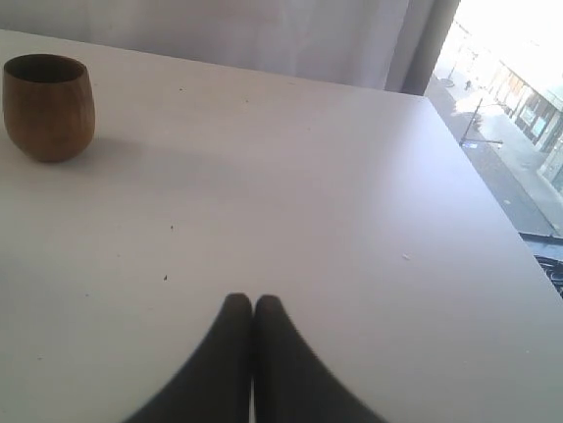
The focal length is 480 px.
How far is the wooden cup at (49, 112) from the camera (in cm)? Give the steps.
Real span ≈ 9.5 cm
Edge pixels: (49, 55), (49, 161)
Span in pixels = 161 − 55 = 106 px
Depth = focal length × real span / span in pixels = 480 × 9.5 / 106 = 43.0 cm
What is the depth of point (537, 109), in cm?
199.8
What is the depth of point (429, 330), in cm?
34.2
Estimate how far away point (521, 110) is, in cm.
200.0
